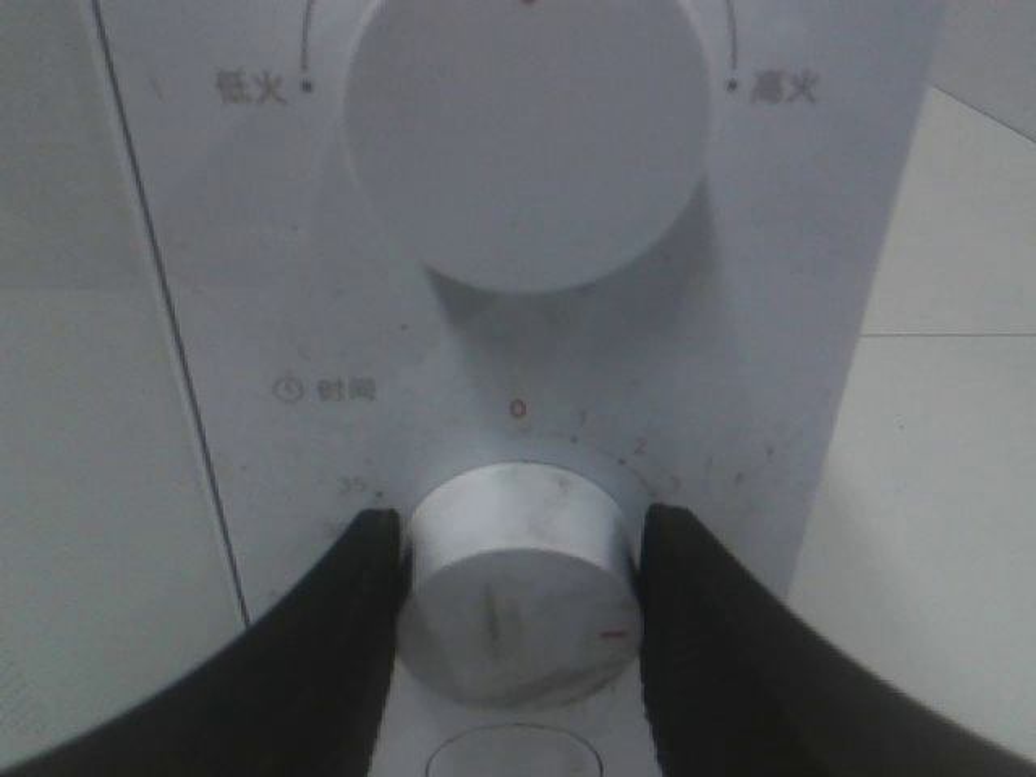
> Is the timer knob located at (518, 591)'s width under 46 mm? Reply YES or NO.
YES
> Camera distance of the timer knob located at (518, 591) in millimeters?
112
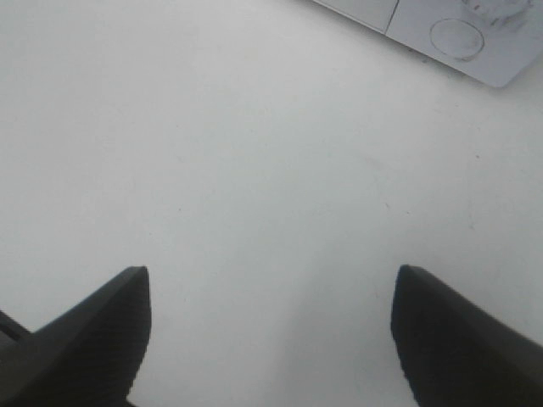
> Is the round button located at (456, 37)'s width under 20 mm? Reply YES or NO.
NO
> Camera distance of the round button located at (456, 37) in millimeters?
290
